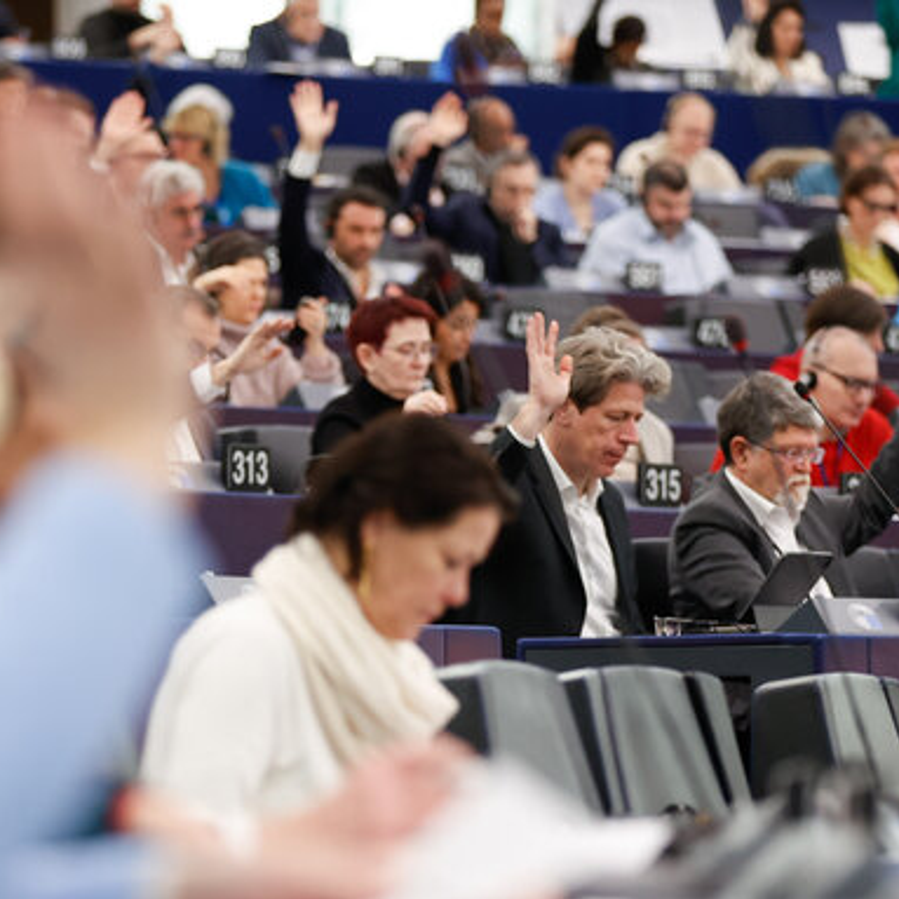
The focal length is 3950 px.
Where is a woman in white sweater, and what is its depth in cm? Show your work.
Position in the image: (327, 632)
Endpoints: (195, 810), (468, 440)
Span in pixels = √((468 - 195)² + (810 - 440)²) = 460 px
True span ≈ 55.3 cm
Depth = focal length × true span / span in pixels = 3950 × 55.3 / 460 = 474.9 cm
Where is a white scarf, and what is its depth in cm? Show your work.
Position in the image: (350, 656)
Endpoints: (273, 550), (409, 738)
Span in pixels = √((409 - 273)² + (738 - 550)²) = 232 px
True span ≈ 27.9 cm
Depth = focal length × true span / span in pixels = 3950 × 27.9 / 232 = 475.0 cm
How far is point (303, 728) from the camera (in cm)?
471.6
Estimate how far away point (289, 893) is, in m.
3.438
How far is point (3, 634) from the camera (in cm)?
336.9
